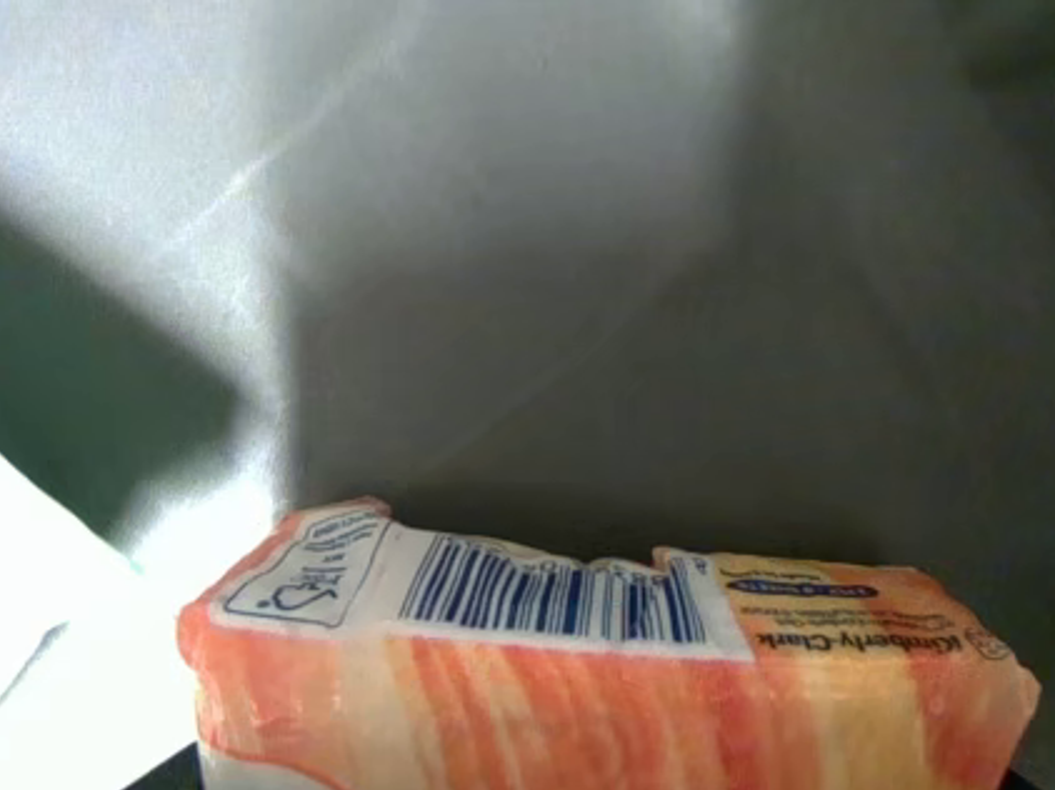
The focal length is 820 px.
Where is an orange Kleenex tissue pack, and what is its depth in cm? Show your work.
Location: (511, 721)
Edges: (198, 700), (1036, 700)
Size in the image = 1036 - 198 = 838 px
Actual size: about 6.6 cm
Depth = focal length * actual size / size in the image = 820 * 6.6 / 838 = 6.5 cm
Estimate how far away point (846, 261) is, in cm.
8.1
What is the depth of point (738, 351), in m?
0.083
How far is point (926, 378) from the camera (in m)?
0.083
